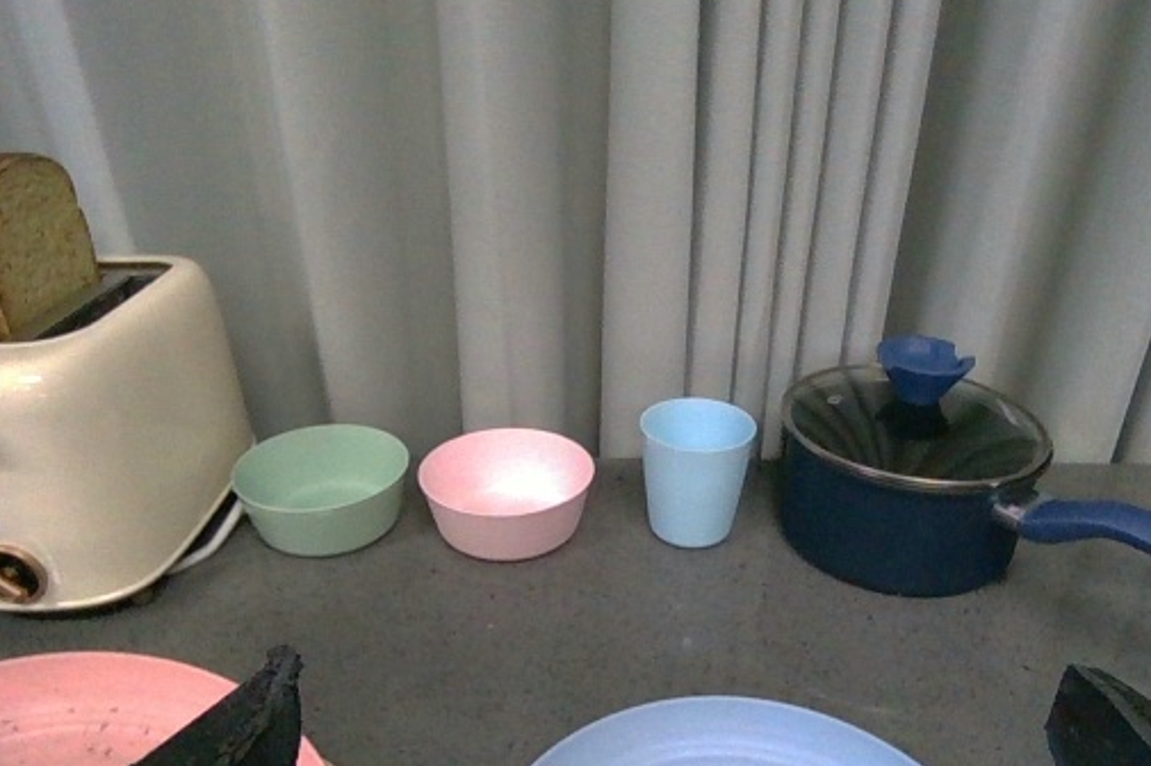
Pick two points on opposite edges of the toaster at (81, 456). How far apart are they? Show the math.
Actual size ≈ 15.6 cm
Endpoints: (36, 333), (132, 594)
Apparent size = √((132 - 36)² + (594 - 333)²) = 278 px
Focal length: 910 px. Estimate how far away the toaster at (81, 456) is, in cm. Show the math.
Depth = focal length · actual size / apparent size = 910 · 15.6 / 278 = 51.1 cm
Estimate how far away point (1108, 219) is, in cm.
63.1
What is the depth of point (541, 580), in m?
0.579
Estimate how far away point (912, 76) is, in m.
0.563
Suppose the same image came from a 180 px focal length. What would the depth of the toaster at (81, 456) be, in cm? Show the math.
Depth = focal length · actual size / apparent size = 180 · 15.6 / 278 = 10.1 cm
